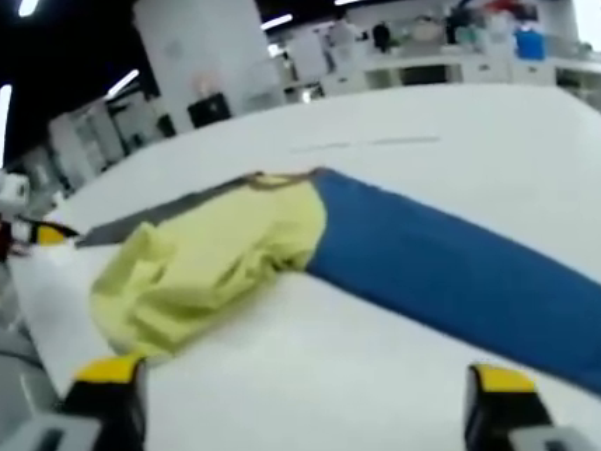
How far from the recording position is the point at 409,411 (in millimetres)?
132

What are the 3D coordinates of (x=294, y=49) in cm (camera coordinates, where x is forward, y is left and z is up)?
(224.9, 4.9, 154.0)

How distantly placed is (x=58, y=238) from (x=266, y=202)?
1.111 ft

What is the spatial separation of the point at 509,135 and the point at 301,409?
507 millimetres

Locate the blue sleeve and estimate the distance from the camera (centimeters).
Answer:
(484,286), 18.5 centimeters

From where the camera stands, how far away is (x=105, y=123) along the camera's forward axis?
4926 millimetres

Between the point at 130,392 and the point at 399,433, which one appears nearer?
the point at 130,392

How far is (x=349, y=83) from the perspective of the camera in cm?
220.3

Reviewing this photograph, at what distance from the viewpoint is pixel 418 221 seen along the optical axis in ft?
0.90

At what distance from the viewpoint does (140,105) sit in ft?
15.96

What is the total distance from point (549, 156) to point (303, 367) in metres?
0.43

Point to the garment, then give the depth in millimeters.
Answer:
(203, 265), 248 millimeters

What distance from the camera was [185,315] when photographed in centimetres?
23.1

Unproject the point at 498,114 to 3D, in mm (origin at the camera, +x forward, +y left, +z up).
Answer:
(496, -424, 240)

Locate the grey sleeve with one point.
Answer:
(142, 219)

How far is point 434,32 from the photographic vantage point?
4.35 metres

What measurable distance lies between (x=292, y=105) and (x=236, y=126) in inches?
10.24

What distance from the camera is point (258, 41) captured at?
9.582ft

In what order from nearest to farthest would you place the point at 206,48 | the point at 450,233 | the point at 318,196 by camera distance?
the point at 450,233 → the point at 318,196 → the point at 206,48

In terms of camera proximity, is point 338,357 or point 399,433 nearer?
point 399,433
